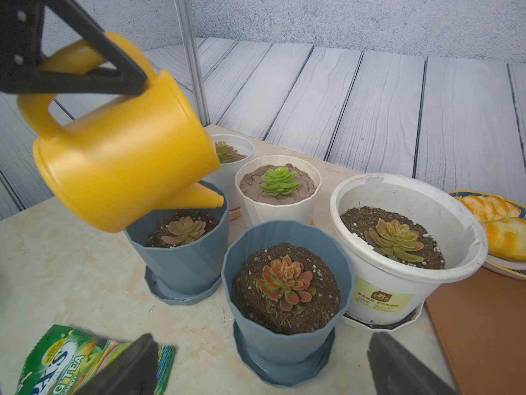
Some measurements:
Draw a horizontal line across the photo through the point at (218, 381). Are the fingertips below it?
No.
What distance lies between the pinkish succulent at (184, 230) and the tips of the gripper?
26 cm.
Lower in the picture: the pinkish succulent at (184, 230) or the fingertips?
The fingertips.
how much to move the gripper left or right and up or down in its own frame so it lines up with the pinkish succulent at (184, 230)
12 cm left, 8 cm down.
